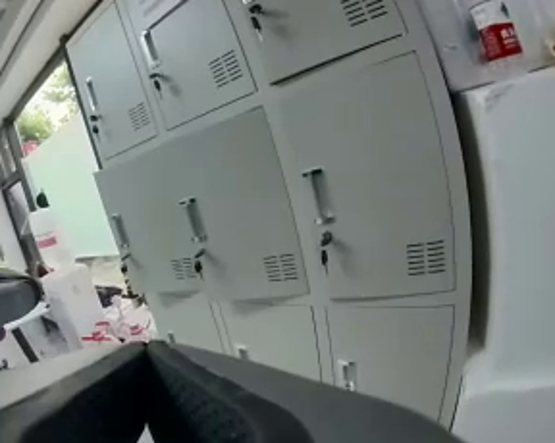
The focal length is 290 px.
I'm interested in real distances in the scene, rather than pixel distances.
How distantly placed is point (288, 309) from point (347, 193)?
311 mm

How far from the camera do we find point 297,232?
0.648m

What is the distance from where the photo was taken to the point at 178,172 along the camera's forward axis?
668 millimetres

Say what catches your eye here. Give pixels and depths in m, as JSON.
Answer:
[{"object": "lockers", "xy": [299, 133], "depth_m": 0.574}]

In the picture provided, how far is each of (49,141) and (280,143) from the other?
2.654 metres

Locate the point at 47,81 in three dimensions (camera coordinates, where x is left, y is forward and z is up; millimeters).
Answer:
(1945, 1847, 1293)

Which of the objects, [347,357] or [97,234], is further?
[97,234]

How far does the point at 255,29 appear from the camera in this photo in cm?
52.3

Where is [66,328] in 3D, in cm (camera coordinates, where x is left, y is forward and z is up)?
(150.5, 173.7, -87.3)

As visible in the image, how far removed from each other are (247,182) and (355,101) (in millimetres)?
265

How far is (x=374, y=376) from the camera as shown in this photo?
2.266ft

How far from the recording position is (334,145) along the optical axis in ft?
1.836

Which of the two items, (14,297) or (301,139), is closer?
(14,297)

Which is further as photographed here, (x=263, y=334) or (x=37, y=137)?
(x=37, y=137)

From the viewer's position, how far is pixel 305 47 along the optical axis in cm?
50.9

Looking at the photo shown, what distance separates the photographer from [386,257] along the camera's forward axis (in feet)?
1.941

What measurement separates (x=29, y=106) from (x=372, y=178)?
10.544 feet

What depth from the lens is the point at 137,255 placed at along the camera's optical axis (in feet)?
2.641
